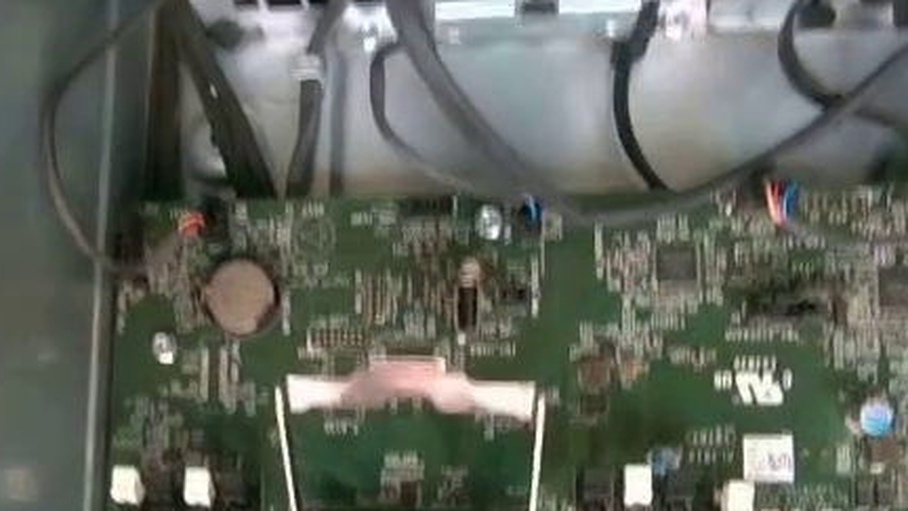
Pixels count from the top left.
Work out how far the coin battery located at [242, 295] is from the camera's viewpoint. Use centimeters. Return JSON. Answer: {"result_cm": 23.9}
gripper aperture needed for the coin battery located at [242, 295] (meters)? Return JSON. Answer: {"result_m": 0.023}
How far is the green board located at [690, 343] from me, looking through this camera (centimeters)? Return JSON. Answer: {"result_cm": 22.7}
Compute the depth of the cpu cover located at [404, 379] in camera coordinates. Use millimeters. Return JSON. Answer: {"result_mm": 232}
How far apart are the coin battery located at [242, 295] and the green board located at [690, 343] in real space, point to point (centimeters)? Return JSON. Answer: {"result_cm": 12.5}
